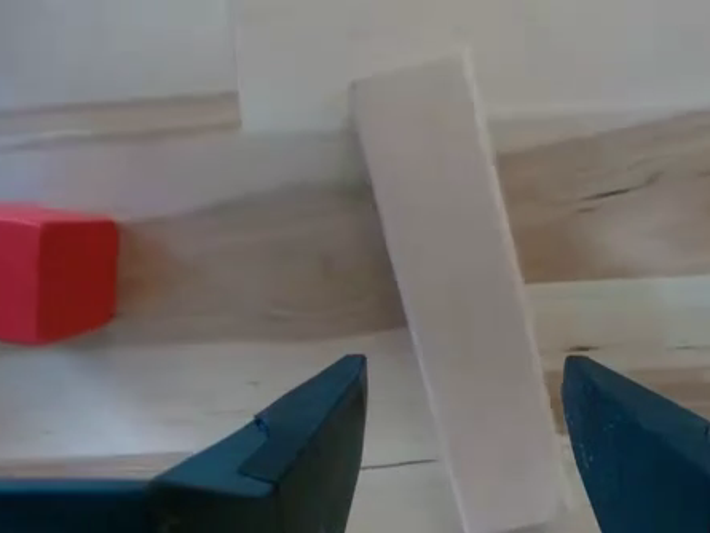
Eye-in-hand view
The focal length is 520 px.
> Printing this photo line by line beginning at the top, would the plain light-wood block seen at (x=425, y=138) start printing earlier than the red block seen at (x=13, y=260)?
A. yes
B. no
A. yes
> Is it accurate to tell a viewer of this photo that the red block seen at (x=13, y=260) sits on the right side of the plain light-wood block seen at (x=425, y=138)?
A. no
B. yes
A. no
> Moving leftward in the image from the red block seen at (x=13, y=260), is the gripper heading toward or away from the plain light-wood block seen at (x=425, y=138)?
A. toward
B. away from
B. away from
